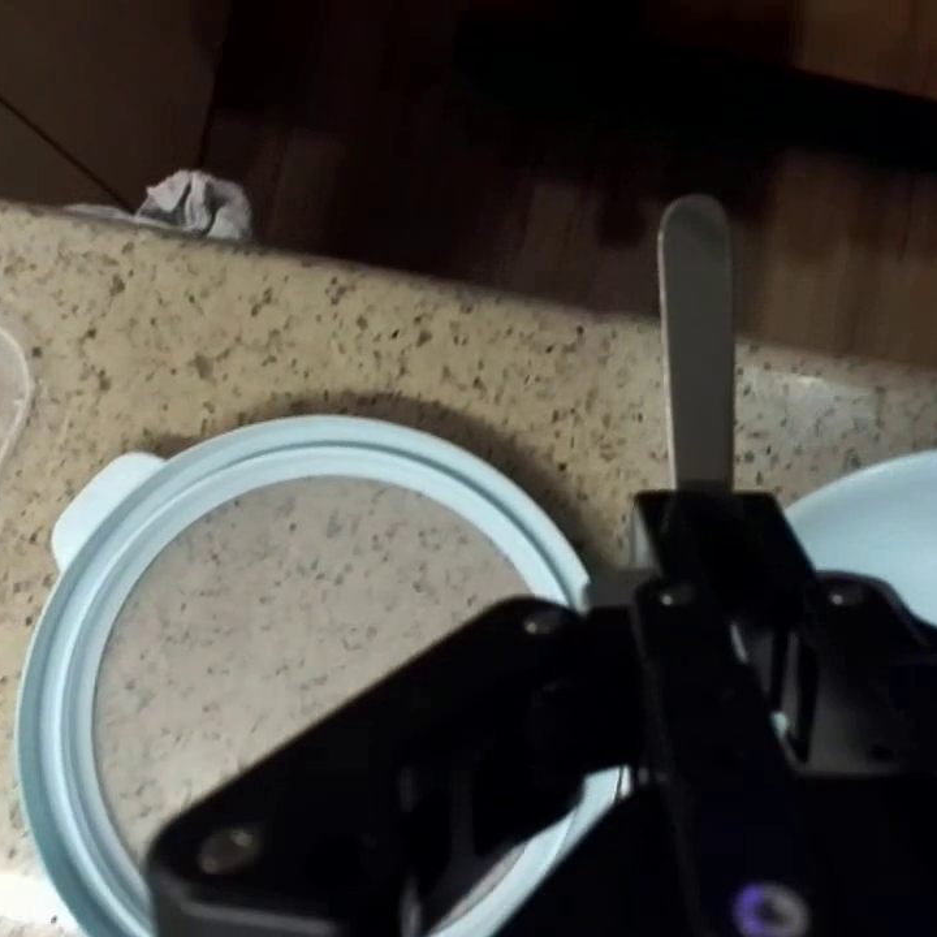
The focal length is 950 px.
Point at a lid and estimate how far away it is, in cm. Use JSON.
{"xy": [277, 557], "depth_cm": 31.1}
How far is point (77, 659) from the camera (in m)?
0.299
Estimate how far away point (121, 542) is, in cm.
30.5
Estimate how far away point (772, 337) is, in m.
1.154
